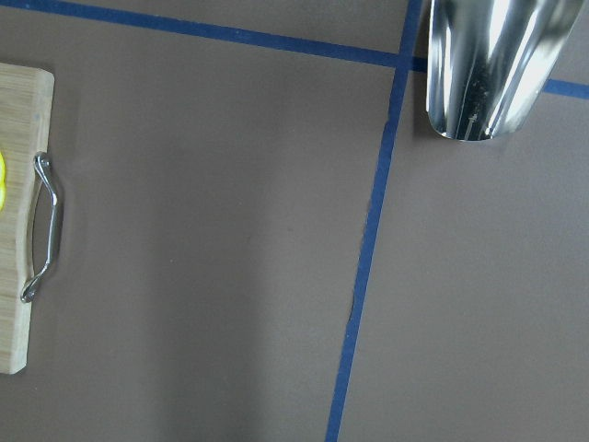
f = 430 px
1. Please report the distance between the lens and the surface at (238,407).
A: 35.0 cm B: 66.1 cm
A
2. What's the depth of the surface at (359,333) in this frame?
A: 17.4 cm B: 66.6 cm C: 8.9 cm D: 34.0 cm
D
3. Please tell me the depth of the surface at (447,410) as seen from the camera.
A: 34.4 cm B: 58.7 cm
A
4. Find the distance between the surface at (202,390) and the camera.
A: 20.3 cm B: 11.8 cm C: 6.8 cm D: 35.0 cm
D
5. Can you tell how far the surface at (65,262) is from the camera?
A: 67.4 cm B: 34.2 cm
B
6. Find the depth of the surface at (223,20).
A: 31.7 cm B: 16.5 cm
A
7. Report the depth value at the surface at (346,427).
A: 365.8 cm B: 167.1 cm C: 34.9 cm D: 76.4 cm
C
